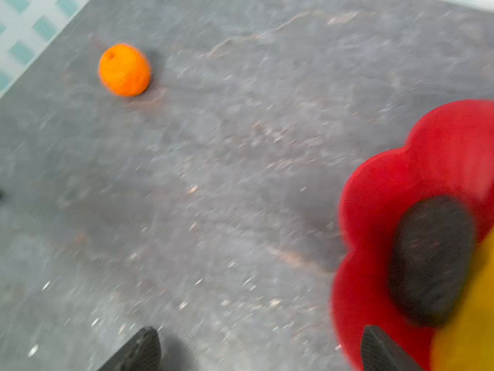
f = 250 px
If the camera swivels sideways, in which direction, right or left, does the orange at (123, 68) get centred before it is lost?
left
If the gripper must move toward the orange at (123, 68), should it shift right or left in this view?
left
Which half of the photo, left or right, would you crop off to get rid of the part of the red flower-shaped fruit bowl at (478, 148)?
right
